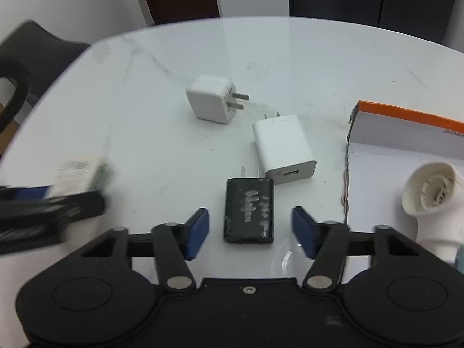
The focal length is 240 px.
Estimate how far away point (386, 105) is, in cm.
16.6
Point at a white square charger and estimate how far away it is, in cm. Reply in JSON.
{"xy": [213, 102], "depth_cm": 21.6}
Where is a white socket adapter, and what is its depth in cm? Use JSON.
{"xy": [434, 190], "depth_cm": 13.0}
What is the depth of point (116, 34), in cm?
167.4
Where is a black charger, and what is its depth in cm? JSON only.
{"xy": [250, 213], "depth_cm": 16.1}
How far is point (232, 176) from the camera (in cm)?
20.4
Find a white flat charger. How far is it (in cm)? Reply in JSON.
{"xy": [283, 144], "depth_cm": 18.7}
